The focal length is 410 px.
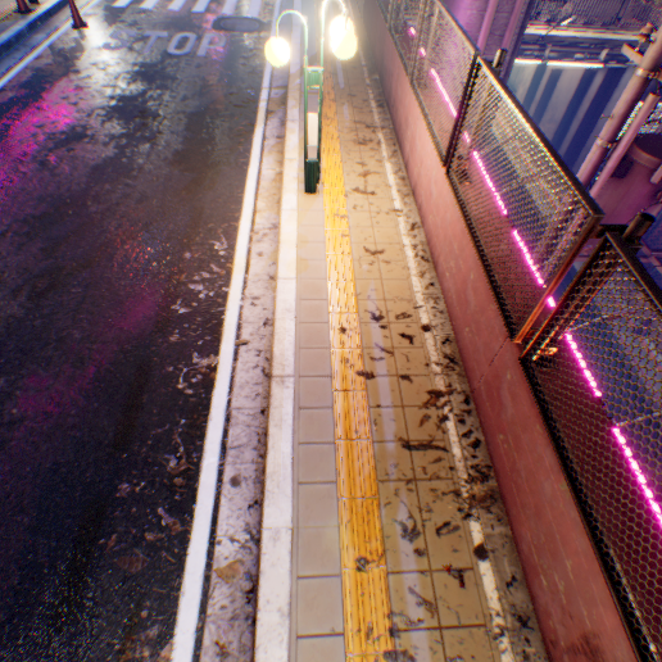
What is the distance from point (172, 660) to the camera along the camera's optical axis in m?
2.92

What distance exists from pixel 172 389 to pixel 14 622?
200cm

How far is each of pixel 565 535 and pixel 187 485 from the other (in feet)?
9.55

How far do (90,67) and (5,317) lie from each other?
7245 mm

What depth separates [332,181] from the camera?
631 centimetres

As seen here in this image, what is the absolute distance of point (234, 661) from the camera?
115 inches

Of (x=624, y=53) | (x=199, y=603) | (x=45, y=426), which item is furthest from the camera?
(x=624, y=53)

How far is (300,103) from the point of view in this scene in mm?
7955

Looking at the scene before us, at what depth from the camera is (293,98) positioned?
26.5ft

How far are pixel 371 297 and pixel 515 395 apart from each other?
2.12 meters

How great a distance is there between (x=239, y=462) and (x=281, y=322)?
152 cm

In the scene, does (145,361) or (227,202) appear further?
(227,202)

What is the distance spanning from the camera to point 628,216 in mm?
5621

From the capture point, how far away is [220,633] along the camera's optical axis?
9.89 ft

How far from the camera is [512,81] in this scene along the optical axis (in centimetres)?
2385

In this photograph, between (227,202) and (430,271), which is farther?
(227,202)

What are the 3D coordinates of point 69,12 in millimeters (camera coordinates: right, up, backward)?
(-7063, 8657, -11037)

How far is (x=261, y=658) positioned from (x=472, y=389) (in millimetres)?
2719

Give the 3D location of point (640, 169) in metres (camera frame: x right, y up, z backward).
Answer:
(4.05, 2.11, -5.21)

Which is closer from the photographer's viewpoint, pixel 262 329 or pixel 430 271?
pixel 262 329

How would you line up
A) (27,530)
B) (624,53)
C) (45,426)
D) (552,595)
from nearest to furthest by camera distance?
(552,595) < (27,530) < (45,426) < (624,53)

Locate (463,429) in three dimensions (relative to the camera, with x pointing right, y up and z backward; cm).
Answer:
(125, -91, -384)

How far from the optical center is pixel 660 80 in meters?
4.41
